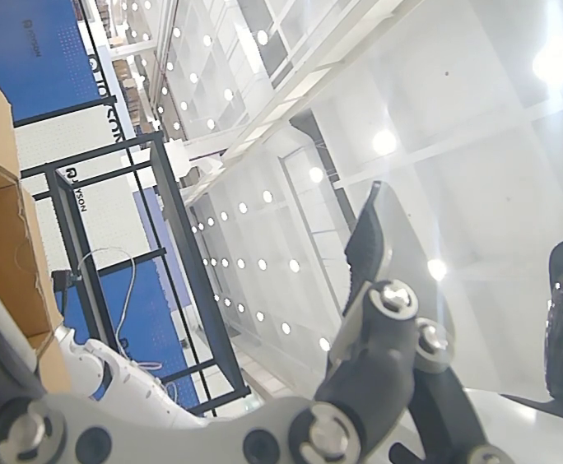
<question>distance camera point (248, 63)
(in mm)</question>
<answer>Around 5659 mm.</answer>
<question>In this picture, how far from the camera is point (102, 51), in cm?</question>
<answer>Roughly 315.7 cm.</answer>
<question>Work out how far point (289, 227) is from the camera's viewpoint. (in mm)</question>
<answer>About 6705 mm from the camera.</answer>
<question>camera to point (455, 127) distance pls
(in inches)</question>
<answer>Close to 217.2 in.</answer>
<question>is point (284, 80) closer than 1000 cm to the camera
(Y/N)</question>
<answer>Y</answer>
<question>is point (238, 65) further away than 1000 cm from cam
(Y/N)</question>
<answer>N</answer>
